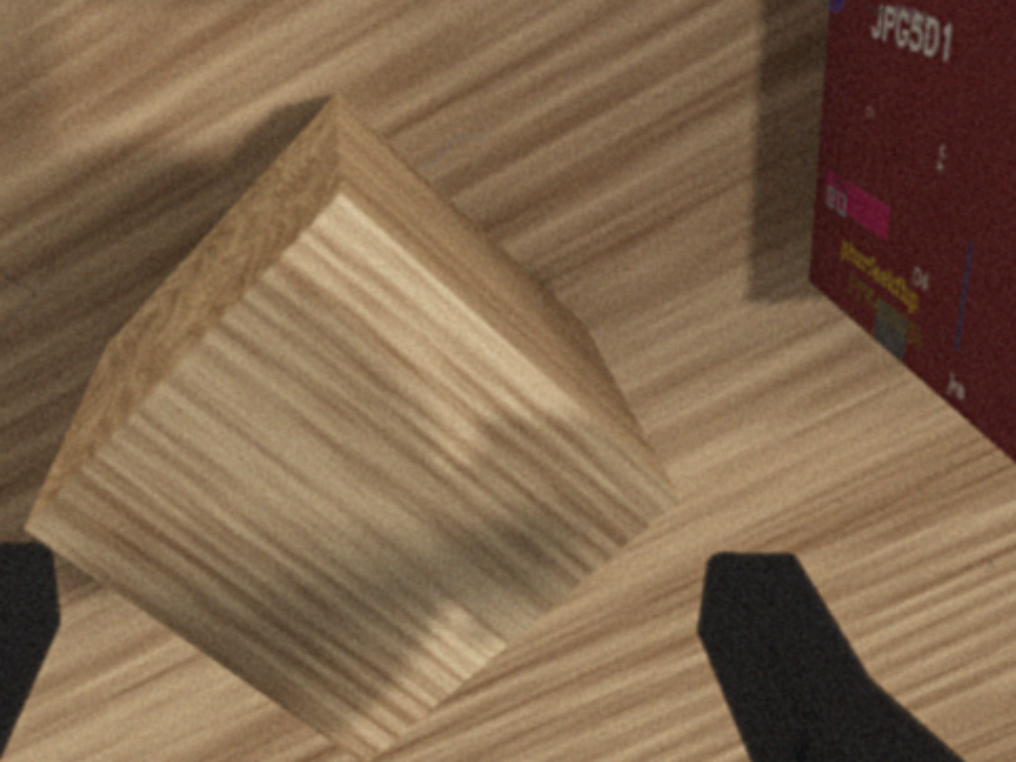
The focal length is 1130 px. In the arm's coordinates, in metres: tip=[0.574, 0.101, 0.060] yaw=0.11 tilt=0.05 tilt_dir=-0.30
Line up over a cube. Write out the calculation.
Cube: pixel (350, 445)
Going straight down, the gripper lands at: (372, 499)
Error right in the image ≈ -0.002 m
Error up in the image ≈ 0.007 m
Image right, in the arm's axes = (cos(yaw), sin(yaw)) = (cos(0.11), sin(0.11)) = (0.994, 0.110)
Image up, in the arm's axes = (-sin(yaw), cos(yaw)) = (-0.110, 0.994)
Move = error right * image right + error up * image up = -0.002 * (0.994, 0.110) + 0.007 * (-0.110, 0.994) = (-0.003, 0.007) m
Target = tip + move = (0.574, 0.101) + (-0.003, 0.007) = (0.571, 0.108) m
Length of the move = sqrt((-0.003)^2 + 0.007^2) = 0.008 m
Lined up already (within 0.02 m)? 0.008 < 0.02, so yes
